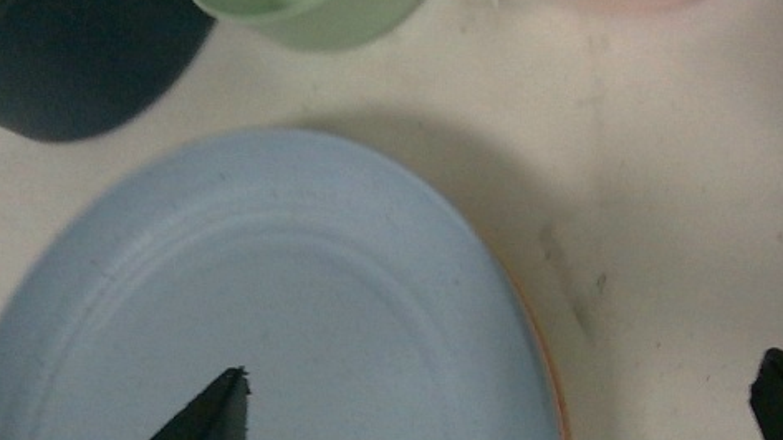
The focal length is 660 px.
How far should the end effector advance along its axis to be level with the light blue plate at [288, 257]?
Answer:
Approx. 0.138m
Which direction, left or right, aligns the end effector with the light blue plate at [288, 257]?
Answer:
Left
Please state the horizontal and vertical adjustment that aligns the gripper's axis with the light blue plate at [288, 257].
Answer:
0.059m to the left, 0.069m down
